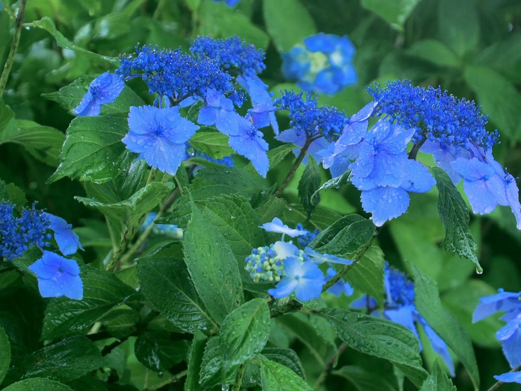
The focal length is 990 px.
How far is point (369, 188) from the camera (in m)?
0.509
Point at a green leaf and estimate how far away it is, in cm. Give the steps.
Location: (444, 323)
Edges: (412, 265), (479, 389)
Size in pixels = √((479 - 412)² + (389 - 265)²) = 141 px
Physical size ≈ 9.3 cm
Distance from the camera = focal length · physical size / size in pixels = 990 · 9.3 / 141 = 65.3 cm
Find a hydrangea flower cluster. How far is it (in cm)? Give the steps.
Location: (186, 91)
Edges: (82, 99), (272, 99)
Size in pixels = 272 - 82 = 190 px
Physical size ≈ 10.5 cm
Distance from the camera = focal length · physical size / size in pixels = 990 · 10.5 / 190 = 54.7 cm
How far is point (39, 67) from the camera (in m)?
0.923
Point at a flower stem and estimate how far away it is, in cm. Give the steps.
Location: (294, 167)
Edges: (275, 197), (310, 138)
Size in pixels = √((310 - 275)² + (197 - 138)²) = 69 px
Physical size ≈ 4.0 cm
Distance from the camera = focal length · physical size / size in pixels = 990 · 4.0 / 69 = 57.4 cm
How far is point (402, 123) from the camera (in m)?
0.525
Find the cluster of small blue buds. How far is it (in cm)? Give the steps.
Location: (432, 115)
Edges: (367, 89), (497, 138)
Size in pixels = √((497 - 367)² + (138 - 89)²) = 139 px
Physical size ≈ 7.5 cm
Distance from the camera = focal length · physical size / size in pixels = 990 · 7.5 / 139 = 53.4 cm
